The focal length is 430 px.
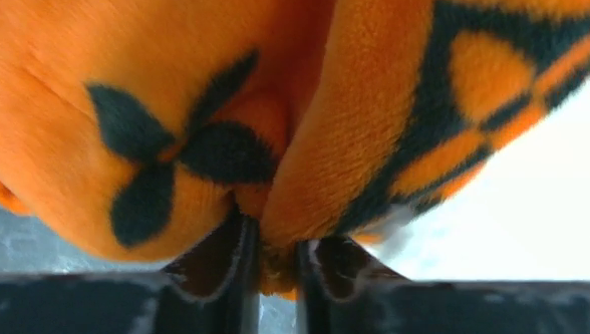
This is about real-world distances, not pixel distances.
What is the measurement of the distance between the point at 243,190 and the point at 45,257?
0.153 metres

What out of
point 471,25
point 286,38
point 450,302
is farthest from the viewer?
point 286,38

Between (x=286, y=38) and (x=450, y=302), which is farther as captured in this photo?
(x=286, y=38)

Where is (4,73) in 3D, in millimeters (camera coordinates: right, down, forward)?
(-70, -22, 100)

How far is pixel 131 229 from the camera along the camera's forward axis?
0.393 ft

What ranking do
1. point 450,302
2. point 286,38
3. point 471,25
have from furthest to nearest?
point 286,38, point 471,25, point 450,302

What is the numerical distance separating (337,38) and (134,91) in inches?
2.01

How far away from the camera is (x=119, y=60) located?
101 mm

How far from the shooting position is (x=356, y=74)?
0.096 metres

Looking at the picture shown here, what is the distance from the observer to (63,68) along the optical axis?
0.101 metres

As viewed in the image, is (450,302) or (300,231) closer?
(450,302)

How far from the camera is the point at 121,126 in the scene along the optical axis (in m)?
0.108

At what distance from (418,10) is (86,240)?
0.342 feet

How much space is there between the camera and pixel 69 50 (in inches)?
3.91

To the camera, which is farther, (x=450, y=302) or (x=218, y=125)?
(x=218, y=125)

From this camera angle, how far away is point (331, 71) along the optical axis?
0.097m

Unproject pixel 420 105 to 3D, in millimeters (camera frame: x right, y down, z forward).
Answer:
(28, -14, 97)

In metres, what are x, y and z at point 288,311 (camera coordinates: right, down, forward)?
(-0.005, 0.097, 0.298)

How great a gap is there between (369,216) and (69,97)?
0.259 feet

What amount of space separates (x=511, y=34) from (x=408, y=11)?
2.2 centimetres

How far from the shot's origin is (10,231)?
20.2cm

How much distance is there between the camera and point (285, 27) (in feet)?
0.360

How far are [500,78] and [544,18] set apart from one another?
0.015 metres
